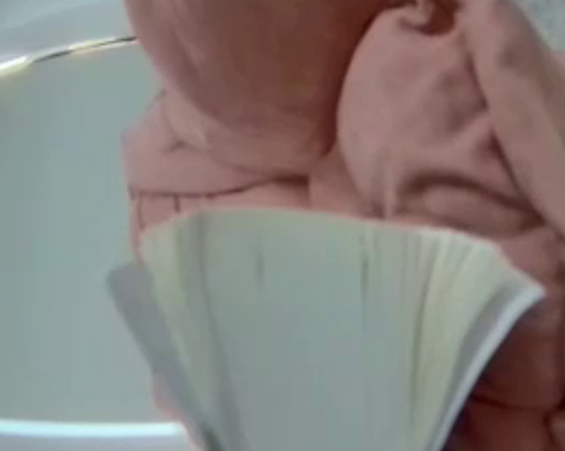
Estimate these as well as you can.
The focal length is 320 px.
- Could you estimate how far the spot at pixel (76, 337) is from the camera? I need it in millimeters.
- ~993 mm.
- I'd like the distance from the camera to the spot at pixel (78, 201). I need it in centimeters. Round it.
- ~119 cm.
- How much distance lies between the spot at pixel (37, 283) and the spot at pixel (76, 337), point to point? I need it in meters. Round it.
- ~0.27 m.
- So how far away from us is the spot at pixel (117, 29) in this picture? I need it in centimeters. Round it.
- ~147 cm.
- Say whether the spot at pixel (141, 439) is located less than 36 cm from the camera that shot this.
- No.
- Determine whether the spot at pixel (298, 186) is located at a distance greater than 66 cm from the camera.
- No.
